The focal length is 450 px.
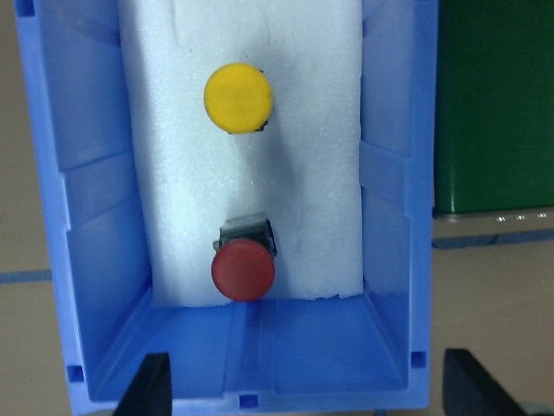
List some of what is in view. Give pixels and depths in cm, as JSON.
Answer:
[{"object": "blue bin", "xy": [54, 210], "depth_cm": 23.8}, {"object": "yellow button", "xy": [237, 98], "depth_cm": 24.2}]

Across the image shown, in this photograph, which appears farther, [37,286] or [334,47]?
[37,286]

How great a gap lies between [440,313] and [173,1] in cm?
33.9

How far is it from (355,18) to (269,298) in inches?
8.52

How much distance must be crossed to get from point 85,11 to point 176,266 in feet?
0.620

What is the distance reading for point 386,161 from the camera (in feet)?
0.864

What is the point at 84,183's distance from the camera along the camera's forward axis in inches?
10.20

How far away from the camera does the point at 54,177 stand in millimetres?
234

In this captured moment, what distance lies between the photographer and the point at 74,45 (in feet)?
0.812

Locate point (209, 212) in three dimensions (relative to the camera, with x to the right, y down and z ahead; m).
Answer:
(-0.051, 0.004, 0.343)

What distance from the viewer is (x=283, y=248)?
349 mm

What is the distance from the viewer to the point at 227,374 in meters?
0.292

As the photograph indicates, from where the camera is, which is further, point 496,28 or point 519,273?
point 519,273

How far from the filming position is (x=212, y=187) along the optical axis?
1.109 ft

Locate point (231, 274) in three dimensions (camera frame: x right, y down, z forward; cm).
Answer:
(-2.9, 4.2, 28.5)

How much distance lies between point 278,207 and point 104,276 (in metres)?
0.131

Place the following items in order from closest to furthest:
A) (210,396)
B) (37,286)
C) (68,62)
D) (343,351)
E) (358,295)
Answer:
(68,62)
(210,396)
(343,351)
(358,295)
(37,286)

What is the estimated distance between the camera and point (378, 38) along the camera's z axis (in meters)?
0.268
